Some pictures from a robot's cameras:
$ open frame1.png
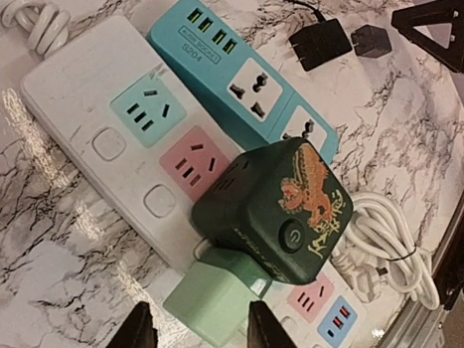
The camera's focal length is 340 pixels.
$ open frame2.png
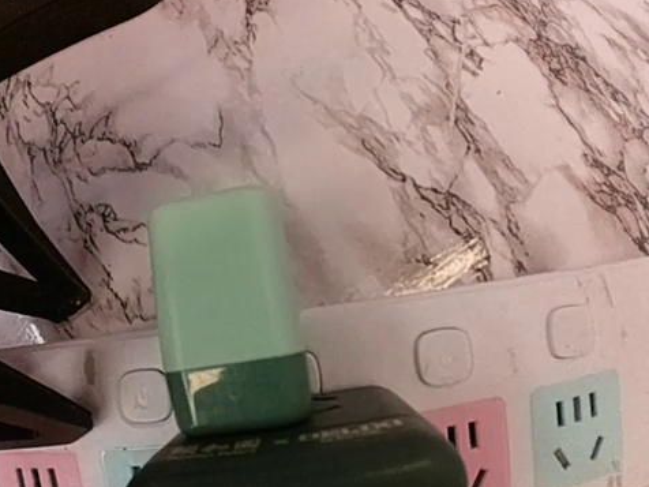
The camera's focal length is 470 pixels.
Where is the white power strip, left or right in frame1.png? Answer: left
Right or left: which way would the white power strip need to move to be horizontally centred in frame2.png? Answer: left
